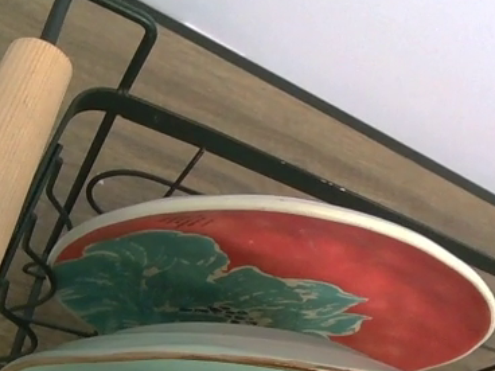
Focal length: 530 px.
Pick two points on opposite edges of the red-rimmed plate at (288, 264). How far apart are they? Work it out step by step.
Physical size ≈ 18.5 cm
Edges: (55, 247), (494, 303)
Apparent size = √((494 - 55)² + (303 - 247)²) = 443 px
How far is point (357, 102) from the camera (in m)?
0.558
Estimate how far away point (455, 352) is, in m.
0.287
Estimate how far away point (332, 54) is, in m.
0.505
